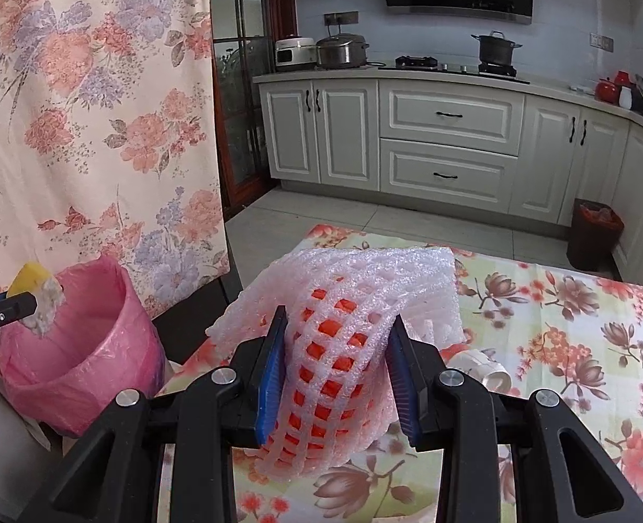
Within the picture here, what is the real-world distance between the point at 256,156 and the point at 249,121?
26.8 cm

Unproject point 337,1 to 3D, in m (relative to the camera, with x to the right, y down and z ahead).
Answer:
(0.090, -1.738, 1.656)

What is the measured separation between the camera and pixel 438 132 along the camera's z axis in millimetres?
1427

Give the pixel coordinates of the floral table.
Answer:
[621, 363]

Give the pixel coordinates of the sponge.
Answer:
(36,292)

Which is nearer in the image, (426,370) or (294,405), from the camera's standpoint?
(426,370)

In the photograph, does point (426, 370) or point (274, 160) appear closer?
point (426, 370)

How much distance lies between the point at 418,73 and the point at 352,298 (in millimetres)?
1543

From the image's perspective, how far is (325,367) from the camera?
0.100m

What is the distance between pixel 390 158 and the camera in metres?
1.635

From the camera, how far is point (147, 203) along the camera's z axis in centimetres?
55.5

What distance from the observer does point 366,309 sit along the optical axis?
10.5 cm

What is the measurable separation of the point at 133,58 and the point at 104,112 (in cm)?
11.1

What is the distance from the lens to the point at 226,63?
172.8 centimetres

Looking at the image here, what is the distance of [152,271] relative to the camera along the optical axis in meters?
0.592

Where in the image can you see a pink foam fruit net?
(349, 311)

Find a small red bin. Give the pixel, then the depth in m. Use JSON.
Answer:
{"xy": [595, 232], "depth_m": 1.063}

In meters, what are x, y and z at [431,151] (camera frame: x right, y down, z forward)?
(0.557, -0.553, 1.504)

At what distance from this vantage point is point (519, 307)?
35.6cm

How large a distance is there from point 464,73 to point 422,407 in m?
1.615
